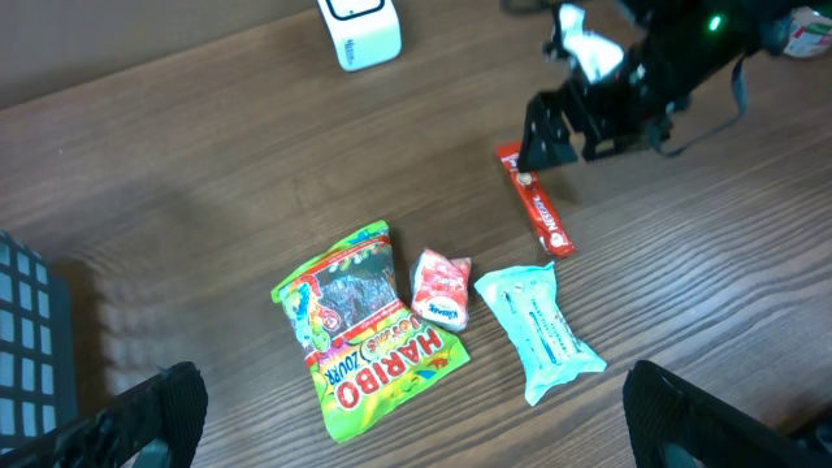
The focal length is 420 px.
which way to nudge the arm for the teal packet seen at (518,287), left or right Right, no doubt.
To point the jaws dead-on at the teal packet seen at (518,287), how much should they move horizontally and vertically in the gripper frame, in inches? Move 3.8 inches to the right and 5.9 inches down.
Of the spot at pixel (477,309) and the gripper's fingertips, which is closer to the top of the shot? The spot at pixel (477,309) is closer to the top edge than the gripper's fingertips.
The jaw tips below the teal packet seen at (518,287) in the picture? Yes.
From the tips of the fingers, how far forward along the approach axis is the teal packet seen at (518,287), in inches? 10.6 inches along the approach axis.
